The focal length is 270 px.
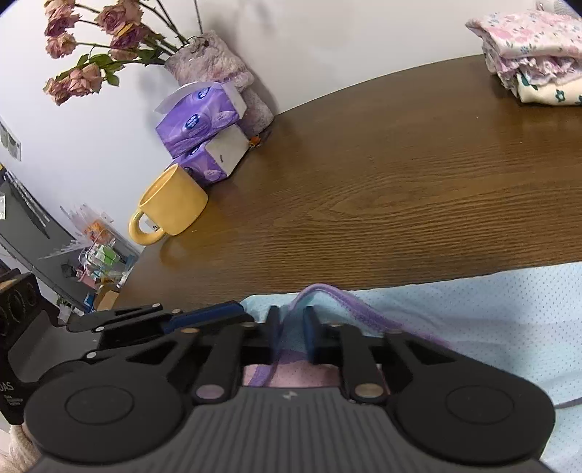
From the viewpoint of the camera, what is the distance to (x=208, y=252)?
0.319 metres

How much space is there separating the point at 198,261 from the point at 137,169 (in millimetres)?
812

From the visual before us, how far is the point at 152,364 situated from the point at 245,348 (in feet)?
0.104

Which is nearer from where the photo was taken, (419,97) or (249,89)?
(419,97)

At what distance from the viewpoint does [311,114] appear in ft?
1.454

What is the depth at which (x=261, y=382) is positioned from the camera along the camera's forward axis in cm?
14.0

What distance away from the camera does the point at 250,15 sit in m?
0.388

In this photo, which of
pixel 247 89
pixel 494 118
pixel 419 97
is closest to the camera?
pixel 494 118

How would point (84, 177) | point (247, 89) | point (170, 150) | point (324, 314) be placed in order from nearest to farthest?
point (324, 314) < point (170, 150) < point (247, 89) < point (84, 177)

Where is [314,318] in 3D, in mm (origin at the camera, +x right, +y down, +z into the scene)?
(10, 30, 111)

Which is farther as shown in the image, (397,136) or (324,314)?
(397,136)

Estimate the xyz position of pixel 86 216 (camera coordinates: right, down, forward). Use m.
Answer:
(-1.353, -0.194, 1.414)

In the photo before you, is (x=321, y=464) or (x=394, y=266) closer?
(x=321, y=464)

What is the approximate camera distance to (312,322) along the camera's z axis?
10.6 cm

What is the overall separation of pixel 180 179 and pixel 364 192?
278 millimetres

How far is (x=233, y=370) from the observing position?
2.56 inches

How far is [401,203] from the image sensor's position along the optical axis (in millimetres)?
204

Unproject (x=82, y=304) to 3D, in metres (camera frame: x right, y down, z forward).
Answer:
(-2.122, 0.592, 2.119)

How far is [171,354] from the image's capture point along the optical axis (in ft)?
0.229

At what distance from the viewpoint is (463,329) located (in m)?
0.115

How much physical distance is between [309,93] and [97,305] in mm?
1905

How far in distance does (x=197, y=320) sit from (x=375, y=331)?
114mm

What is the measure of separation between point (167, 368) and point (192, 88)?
0.438 m
